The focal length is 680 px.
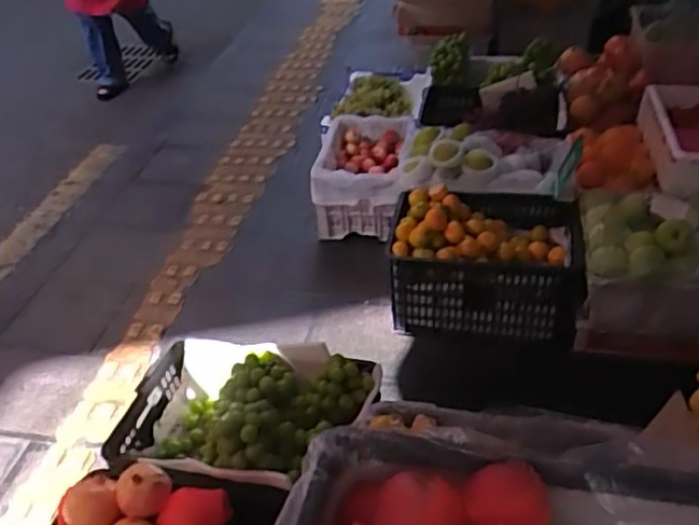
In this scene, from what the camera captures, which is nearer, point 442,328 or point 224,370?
point 224,370

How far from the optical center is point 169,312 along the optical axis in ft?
6.718

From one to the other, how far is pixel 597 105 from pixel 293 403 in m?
1.463

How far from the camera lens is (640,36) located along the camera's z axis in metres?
2.195

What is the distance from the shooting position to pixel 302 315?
6.339 ft

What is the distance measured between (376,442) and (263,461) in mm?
499

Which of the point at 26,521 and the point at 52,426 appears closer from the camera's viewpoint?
the point at 26,521

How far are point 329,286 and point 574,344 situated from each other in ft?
2.317

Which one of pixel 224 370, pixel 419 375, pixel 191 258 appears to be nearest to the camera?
pixel 224 370

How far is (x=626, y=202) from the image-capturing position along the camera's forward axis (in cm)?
173.7

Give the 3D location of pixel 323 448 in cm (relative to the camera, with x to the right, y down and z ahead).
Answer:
(-2.8, 20.4, 74.3)

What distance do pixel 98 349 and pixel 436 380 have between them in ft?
3.153

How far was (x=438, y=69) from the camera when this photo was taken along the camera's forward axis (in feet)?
7.886

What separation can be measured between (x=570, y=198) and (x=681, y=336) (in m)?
0.437

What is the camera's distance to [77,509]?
44.68 inches

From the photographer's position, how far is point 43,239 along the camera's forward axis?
8.842 feet

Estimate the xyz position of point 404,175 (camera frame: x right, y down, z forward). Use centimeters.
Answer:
(15.9, -25.2, 196.4)

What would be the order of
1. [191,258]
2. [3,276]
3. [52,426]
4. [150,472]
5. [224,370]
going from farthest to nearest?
[3,276] → [191,258] → [52,426] → [224,370] → [150,472]

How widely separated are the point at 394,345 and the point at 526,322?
347mm

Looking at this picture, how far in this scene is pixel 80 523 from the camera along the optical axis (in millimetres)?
1128

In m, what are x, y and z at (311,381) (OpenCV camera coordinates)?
(-0.074, 0.234, 1.345)

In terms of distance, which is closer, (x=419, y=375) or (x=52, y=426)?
(x=52, y=426)

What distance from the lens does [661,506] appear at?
67.8 centimetres
